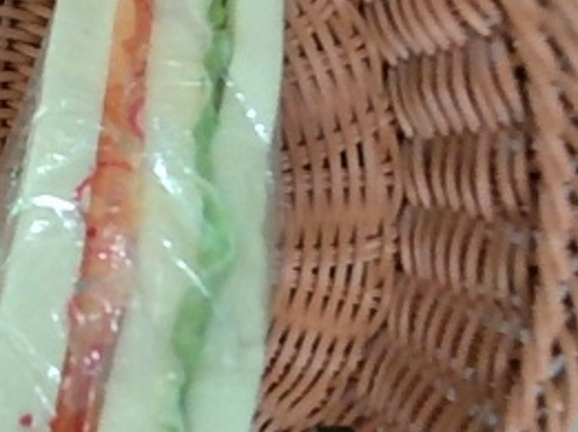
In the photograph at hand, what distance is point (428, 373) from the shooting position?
0.23 meters

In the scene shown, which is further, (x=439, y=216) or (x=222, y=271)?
(x=439, y=216)

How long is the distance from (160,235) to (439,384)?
0.10 metres

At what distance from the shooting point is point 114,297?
141 mm

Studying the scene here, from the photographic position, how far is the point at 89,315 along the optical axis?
0.455 feet

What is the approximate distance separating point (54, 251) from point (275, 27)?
0.07 m

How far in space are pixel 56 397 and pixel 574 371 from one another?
11.8 cm

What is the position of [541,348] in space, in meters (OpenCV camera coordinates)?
(0.053, 0.028, 0.195)

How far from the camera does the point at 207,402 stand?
5.61 inches

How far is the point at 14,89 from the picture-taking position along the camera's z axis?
0.22m

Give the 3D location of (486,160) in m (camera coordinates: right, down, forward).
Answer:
(0.043, -0.013, 0.202)

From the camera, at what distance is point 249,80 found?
178 millimetres

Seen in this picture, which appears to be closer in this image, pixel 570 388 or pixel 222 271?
pixel 222 271

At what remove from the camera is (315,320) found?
0.24 metres

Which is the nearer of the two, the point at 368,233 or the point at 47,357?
the point at 47,357

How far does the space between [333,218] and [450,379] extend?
49 mm

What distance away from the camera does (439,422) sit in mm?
220

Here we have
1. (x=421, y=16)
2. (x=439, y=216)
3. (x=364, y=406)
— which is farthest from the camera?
(x=364, y=406)

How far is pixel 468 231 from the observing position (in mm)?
212

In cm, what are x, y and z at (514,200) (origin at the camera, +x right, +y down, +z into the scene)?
(4.8, -0.4, 19.8)

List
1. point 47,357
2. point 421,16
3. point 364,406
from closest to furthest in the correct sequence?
1. point 47,357
2. point 421,16
3. point 364,406

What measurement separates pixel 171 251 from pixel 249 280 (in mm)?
17
